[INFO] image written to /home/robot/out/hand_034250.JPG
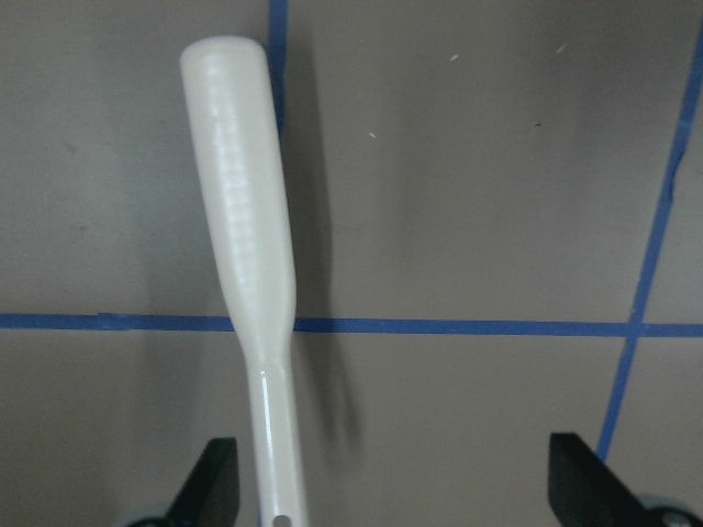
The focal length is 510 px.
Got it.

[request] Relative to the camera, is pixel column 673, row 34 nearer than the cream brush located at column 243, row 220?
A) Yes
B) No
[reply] B) No
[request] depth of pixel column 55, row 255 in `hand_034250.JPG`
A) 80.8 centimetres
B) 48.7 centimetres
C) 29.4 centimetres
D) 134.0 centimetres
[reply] C) 29.4 centimetres
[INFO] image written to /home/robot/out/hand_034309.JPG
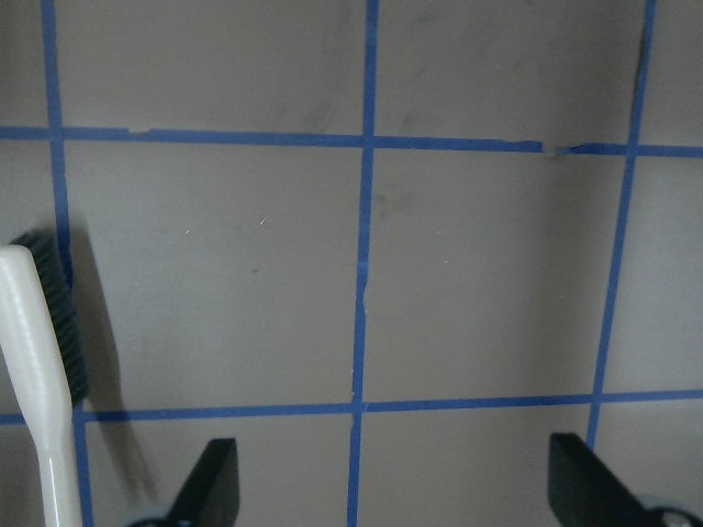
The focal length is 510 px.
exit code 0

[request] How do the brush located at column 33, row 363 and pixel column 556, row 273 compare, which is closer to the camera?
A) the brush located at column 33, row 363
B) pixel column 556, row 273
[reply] A) the brush located at column 33, row 363
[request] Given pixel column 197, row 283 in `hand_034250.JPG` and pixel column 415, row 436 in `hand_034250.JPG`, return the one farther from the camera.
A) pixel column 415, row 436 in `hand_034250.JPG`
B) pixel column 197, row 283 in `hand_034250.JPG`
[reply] A) pixel column 415, row 436 in `hand_034250.JPG`
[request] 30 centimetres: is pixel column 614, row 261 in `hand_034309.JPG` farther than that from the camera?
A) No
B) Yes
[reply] B) Yes
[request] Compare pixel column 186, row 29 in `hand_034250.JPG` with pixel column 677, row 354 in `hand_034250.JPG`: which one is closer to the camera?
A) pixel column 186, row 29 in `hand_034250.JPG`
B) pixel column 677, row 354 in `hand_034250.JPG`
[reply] A) pixel column 186, row 29 in `hand_034250.JPG`
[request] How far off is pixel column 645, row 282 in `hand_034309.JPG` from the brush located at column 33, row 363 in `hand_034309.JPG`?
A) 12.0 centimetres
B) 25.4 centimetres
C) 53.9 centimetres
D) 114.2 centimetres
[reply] C) 53.9 centimetres
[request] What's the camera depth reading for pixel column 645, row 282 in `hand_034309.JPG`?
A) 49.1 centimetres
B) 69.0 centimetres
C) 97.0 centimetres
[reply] A) 49.1 centimetres
